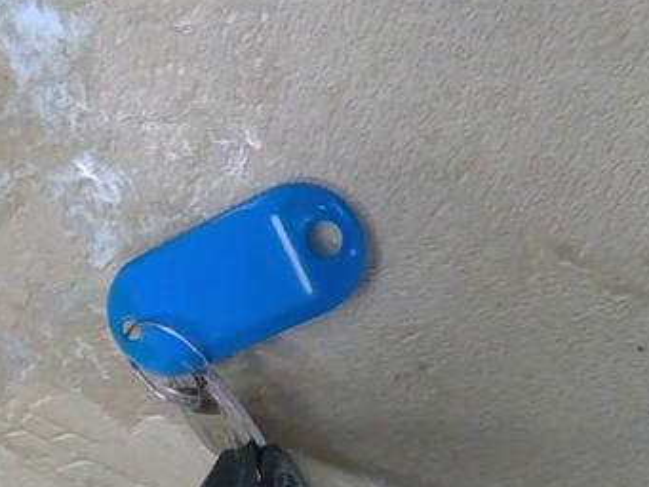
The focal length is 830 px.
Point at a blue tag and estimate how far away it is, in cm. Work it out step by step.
Location: (242, 278)
Edges: (114, 336), (359, 222)
Size in pixels = sqrt((359 - 114)^2 + (336 - 222)^2) = 270 px
True size: about 4.7 cm
Depth = focal length * true size / size in pixels = 830 * 4.7 / 270 = 14.4 cm
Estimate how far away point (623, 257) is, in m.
0.123
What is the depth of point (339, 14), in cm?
12.1
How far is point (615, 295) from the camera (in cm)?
12.5
